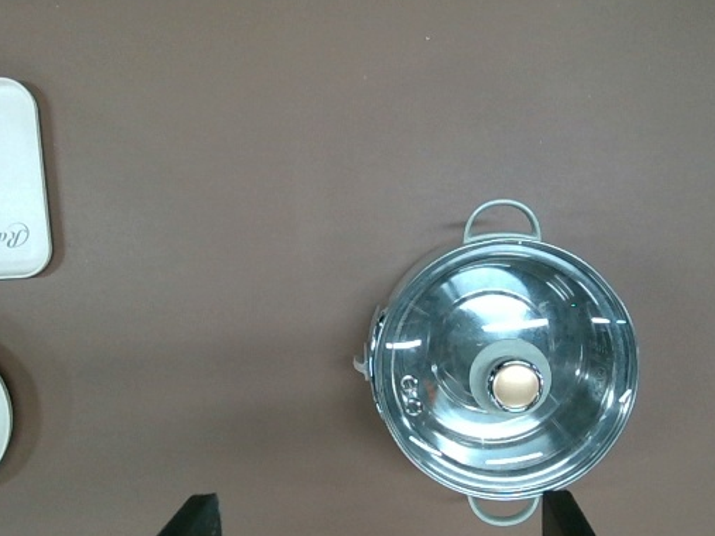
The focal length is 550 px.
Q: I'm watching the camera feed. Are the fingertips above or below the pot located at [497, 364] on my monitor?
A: below
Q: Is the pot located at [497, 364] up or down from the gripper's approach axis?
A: down
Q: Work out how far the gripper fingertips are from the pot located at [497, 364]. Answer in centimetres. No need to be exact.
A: approx 30 centimetres
